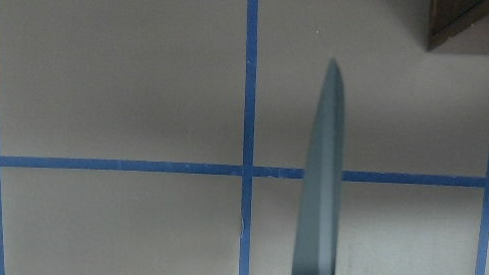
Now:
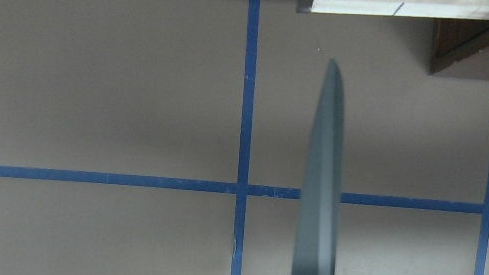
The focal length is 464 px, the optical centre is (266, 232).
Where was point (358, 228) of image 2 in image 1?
[362, 205]
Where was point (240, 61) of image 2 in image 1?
[241, 47]
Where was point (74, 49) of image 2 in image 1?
[83, 42]
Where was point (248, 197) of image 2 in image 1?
[254, 178]
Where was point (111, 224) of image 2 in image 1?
[125, 209]
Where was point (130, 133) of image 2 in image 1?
[138, 121]
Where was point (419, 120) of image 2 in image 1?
[418, 97]
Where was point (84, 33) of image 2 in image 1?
[92, 26]
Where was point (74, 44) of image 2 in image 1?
[83, 38]
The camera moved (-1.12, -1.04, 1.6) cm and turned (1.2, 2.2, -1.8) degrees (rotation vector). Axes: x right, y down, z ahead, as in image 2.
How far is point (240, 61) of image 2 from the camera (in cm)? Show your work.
Same point in image 1: (241, 47)
Lens distortion: small
Without the rotation = (241, 47) rotated by (-1.2, -2.2, 1.8) degrees = (229, 57)
Shift in x = 229 - 240 = -11 px
Pixels from centre = 229 - 266 = -37 px
Depth = (focal length * move right - pixels from centre * move ahead) / shift = (464 * (-1.12) - (-37) * 1.6) / (-11) = (-519.68 - (-59.2)) / (-11) = -460.48 / (-11) = 41.9 cm
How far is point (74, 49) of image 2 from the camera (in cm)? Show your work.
Same point in image 1: (83, 42)
Lens distortion: small
Without the rotation = (83, 42) rotated by (-1.2, -2.2, 1.8) degrees = (70, 44)
Shift in y = 44 - 49 = -5 px, too small to triangulate
Depth by eye: about 40.7 cm
